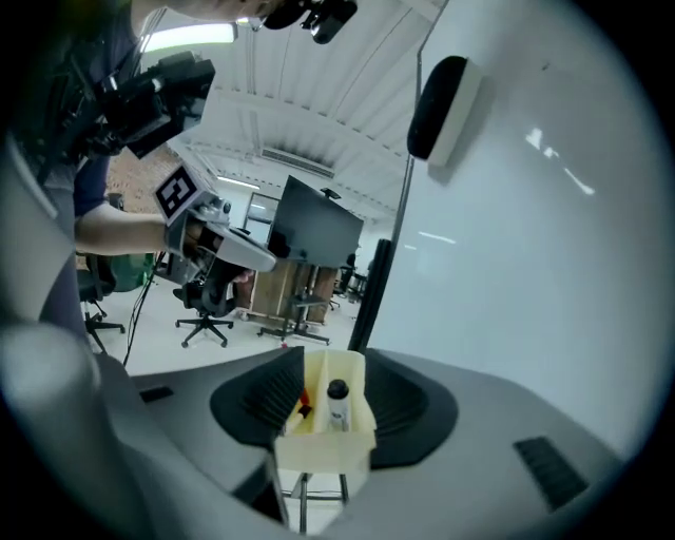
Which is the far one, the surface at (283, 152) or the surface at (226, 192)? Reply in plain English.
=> Between the surface at (283, 152) and the surface at (226, 192), the one lying at greater depth is the surface at (226, 192).
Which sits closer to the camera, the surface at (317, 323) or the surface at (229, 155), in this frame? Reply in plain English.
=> Of the surface at (229, 155) and the surface at (317, 323), the one nearer the lens is the surface at (317, 323).
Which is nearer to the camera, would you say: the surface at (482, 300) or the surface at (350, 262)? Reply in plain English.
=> Between the surface at (482, 300) and the surface at (350, 262), the one that comes first in depth is the surface at (482, 300).
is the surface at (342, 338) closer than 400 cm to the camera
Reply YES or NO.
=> YES
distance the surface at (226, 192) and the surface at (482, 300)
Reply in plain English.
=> As the crow flies, the surface at (226, 192) to the surface at (482, 300) is 538 cm.
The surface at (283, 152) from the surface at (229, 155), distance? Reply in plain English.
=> The surface at (283, 152) and the surface at (229, 155) are 139 cm apart.
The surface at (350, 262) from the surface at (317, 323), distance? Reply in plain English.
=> Measured in 3D, the distance from the surface at (350, 262) to the surface at (317, 323) is 98 cm.
